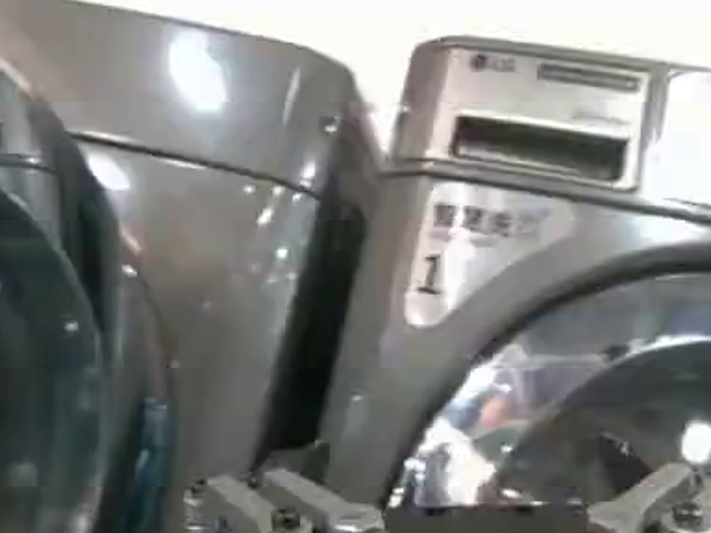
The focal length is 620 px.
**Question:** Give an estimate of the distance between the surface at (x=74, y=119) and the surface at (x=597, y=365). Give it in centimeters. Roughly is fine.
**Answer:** 52 cm

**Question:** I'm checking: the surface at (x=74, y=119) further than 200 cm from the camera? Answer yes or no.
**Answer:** No

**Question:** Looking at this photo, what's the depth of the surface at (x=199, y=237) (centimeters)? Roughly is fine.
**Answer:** 58 cm

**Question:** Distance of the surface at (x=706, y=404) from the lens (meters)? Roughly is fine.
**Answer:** 0.47 m

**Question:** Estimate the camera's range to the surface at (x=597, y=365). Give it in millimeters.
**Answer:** 469 mm

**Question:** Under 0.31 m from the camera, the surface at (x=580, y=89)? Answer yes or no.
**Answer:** No

